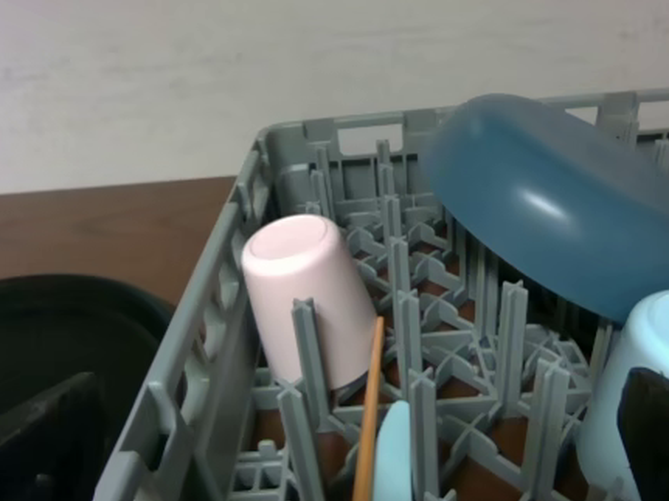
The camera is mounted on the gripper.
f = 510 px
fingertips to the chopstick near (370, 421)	16.5 centimetres
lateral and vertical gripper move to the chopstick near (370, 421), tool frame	0.3 centimetres right, then 11.8 centimetres down
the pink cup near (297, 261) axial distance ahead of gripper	15.9 centimetres
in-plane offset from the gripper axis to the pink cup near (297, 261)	3.5 centimetres left, then 5.2 centimetres down
